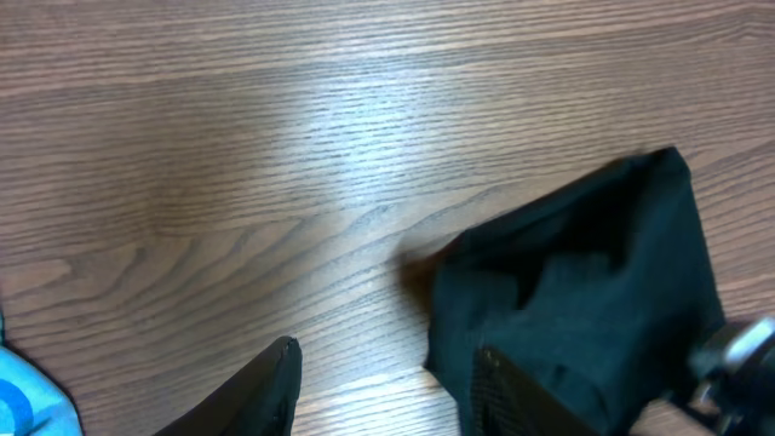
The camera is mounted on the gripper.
### left/right distance from the fingertips to the black cloth at x=574, y=288
(A) right by 132 mm
(B) left by 132 mm
A

### Please estimate how far the black cloth at x=574, y=288 lies ahead of the gripper tips along its pointing axis.
(A) 77 mm
(B) 320 mm
(C) 157 mm
(D) 38 mm
C

